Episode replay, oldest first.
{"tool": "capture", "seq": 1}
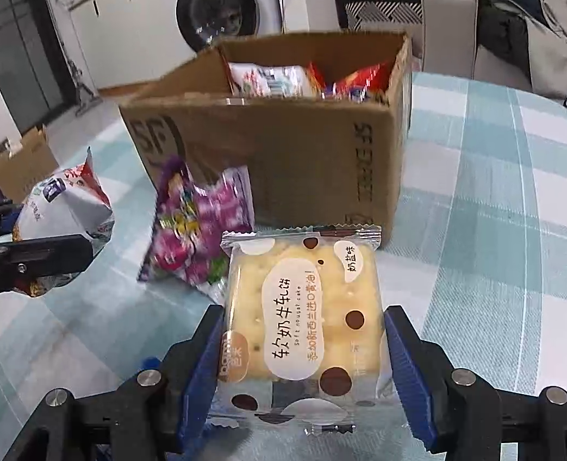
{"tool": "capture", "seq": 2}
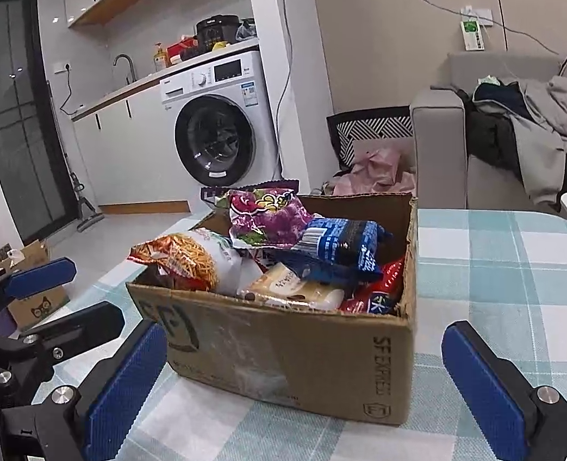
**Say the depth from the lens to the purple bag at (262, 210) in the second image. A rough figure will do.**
0.27m or so.

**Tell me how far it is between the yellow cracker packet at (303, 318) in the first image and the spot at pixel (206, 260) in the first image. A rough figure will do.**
Straight line: 0.13m.

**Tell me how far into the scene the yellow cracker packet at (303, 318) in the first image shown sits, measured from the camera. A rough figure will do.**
Around 0.09m.

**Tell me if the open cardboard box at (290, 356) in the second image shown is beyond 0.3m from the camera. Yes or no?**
no

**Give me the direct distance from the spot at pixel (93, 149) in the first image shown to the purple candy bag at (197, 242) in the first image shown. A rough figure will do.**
It comes to 0.38m.

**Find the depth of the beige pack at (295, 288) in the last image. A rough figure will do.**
The beige pack at (295, 288) in the last image sits about 0.21m away.

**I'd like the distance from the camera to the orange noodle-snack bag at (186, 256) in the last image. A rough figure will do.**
0.22m.

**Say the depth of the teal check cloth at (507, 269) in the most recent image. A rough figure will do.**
Estimated at 0.31m.

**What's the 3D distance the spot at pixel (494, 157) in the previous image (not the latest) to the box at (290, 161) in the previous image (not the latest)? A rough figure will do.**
Estimated: 0.22m.

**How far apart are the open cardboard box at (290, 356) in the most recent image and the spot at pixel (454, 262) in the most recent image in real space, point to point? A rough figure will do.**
Around 0.26m.

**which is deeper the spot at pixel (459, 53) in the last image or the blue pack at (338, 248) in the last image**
The spot at pixel (459, 53) in the last image is the more distant one.

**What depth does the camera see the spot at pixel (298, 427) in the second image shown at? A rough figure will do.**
Maybe 0.21m.

